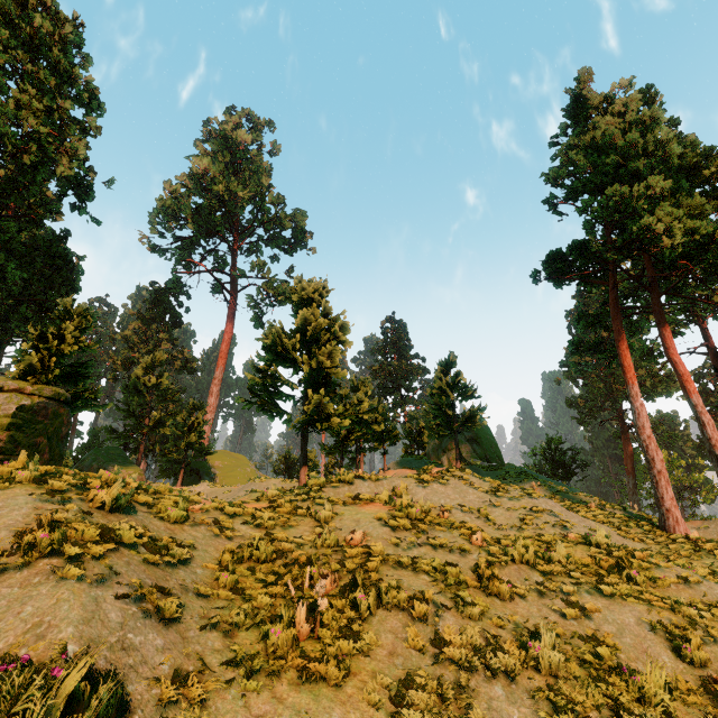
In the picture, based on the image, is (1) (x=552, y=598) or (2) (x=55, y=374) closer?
(1) (x=552, y=598)

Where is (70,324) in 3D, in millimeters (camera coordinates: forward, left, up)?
(11805, 9499, 1125)

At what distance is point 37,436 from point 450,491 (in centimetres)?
1306

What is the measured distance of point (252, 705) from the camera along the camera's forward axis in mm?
3797

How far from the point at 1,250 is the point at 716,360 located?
53673mm

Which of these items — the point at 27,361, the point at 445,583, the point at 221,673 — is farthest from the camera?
the point at 27,361

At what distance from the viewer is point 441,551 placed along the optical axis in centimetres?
807

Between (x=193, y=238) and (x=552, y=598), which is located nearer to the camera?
(x=552, y=598)

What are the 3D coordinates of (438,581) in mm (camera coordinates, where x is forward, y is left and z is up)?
(6797, -1497, -4216)

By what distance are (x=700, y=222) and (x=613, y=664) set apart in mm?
18311

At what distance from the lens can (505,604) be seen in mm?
6594

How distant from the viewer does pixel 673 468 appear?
5228 centimetres

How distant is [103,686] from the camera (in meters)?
2.86

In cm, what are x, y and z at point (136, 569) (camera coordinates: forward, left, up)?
(496, 308, -291)

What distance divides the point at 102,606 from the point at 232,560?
2.74m

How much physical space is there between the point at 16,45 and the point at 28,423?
25205 mm

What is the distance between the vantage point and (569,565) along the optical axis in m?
8.22

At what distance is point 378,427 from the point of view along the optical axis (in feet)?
55.6

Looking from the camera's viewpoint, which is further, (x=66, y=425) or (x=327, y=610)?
(x=66, y=425)

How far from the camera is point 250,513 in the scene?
9.02 metres

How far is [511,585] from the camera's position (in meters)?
6.77

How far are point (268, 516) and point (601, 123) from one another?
23.3 meters

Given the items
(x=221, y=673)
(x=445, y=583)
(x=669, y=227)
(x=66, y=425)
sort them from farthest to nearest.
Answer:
(x=669, y=227) > (x=66, y=425) > (x=445, y=583) > (x=221, y=673)
